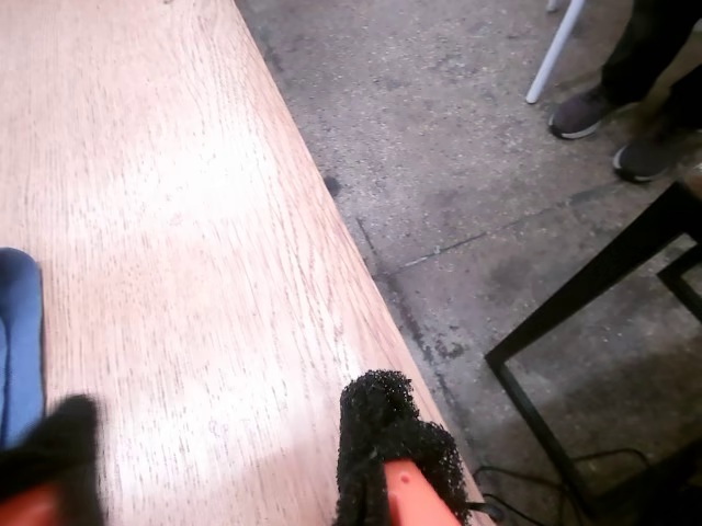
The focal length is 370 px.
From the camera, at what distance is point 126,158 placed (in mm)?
165

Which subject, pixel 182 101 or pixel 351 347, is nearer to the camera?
pixel 351 347

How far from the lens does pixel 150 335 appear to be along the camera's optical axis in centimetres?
12.9

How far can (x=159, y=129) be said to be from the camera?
6.69 inches

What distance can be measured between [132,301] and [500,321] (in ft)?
1.224

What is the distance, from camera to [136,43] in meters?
0.199

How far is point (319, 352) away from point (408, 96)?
510mm

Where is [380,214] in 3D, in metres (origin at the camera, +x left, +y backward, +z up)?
(-0.075, -0.463, 0.060)

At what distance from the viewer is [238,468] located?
0.109 metres

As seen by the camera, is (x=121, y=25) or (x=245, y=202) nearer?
(x=245, y=202)

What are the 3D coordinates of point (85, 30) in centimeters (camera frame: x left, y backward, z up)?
(13.3, -21.0, 13.2)

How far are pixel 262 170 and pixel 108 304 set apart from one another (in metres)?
0.078

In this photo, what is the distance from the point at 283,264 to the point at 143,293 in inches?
2.06

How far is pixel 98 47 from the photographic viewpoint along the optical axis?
0.660 ft

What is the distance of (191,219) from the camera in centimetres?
14.8

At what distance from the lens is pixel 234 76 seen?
0.182 m

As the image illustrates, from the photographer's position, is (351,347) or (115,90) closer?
(351,347)

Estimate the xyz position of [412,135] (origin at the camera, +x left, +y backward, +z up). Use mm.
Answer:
(-126, -506, 172)

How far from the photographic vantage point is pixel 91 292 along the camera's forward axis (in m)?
0.139

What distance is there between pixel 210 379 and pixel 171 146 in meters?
0.104

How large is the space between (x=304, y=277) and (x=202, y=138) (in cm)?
8.3
